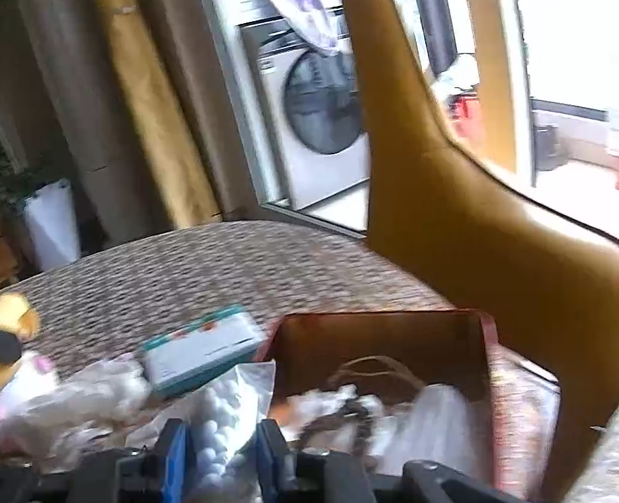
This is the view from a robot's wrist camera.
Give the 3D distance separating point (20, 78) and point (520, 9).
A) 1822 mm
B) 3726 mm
A)
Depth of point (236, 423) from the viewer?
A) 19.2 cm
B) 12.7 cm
B)
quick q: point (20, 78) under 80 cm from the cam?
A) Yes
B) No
B)
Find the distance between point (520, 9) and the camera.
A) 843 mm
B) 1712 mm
A)
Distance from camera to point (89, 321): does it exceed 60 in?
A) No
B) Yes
A)
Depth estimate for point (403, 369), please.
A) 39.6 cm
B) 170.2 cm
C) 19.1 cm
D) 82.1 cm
A)
